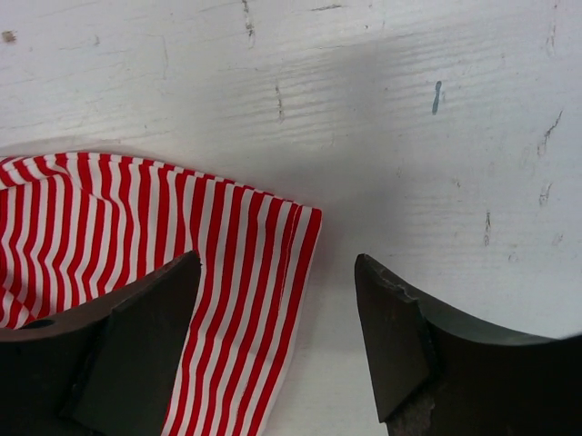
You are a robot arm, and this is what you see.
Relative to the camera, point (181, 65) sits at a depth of 0.151 m.
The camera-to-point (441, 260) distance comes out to 0.160 m.
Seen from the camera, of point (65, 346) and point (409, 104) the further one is point (409, 104).
